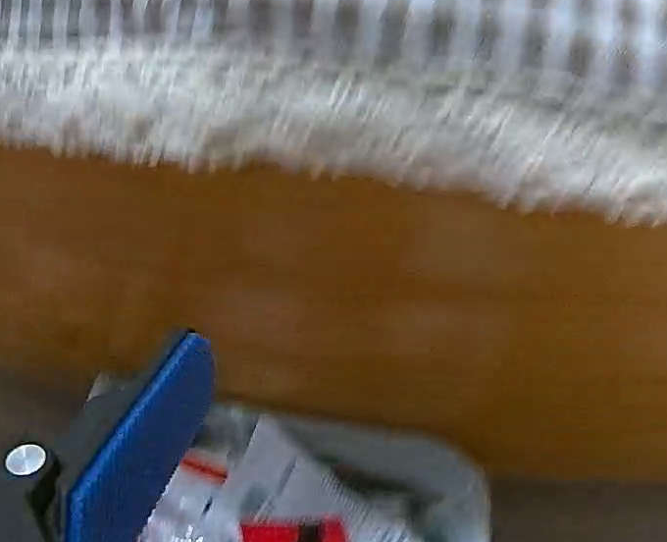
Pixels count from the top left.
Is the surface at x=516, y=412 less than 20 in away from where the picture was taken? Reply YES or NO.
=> YES
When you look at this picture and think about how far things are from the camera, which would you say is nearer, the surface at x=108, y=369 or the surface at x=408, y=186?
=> the surface at x=408, y=186
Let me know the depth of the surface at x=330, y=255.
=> approx. 8.9 in
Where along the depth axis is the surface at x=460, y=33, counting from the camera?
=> approx. 5.7 in
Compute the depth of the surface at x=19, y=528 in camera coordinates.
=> approx. 2.7 in
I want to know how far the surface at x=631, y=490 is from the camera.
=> approx. 17.9 in
